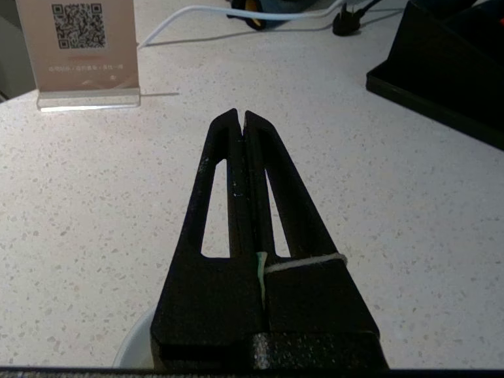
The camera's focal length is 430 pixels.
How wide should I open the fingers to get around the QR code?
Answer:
43mm.
